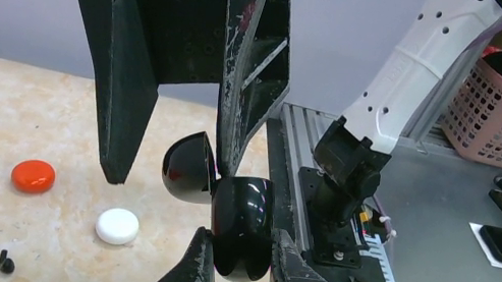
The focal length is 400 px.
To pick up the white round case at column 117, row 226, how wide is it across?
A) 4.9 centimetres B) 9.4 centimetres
A
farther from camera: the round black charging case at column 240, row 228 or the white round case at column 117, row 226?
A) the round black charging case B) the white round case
B
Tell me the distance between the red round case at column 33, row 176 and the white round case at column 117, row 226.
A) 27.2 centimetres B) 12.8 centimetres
B
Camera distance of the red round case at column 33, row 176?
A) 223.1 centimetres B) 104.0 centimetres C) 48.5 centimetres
C
